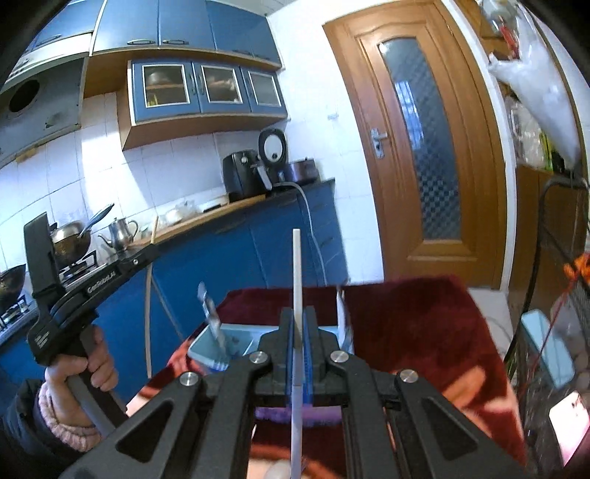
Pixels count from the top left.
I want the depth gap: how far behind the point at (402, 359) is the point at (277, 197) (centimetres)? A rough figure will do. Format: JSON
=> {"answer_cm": 79}
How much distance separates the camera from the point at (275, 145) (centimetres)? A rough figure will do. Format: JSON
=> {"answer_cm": 146}
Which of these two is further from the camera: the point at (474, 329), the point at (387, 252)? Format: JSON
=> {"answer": "point at (387, 252)"}
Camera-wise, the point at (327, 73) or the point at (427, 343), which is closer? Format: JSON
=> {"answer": "point at (427, 343)"}
